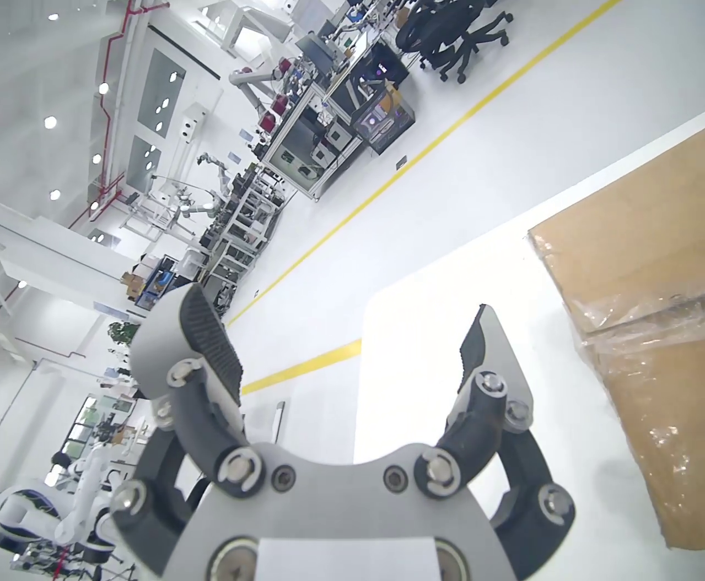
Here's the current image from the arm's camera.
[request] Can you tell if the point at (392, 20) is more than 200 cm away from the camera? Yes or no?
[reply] yes
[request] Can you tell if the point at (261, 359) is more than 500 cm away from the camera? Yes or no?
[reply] no
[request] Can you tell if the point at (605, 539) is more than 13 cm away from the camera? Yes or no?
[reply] yes
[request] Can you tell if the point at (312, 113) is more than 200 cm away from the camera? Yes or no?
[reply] yes
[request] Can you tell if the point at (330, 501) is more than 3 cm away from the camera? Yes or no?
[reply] yes
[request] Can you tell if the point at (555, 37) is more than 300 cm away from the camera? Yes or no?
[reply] no
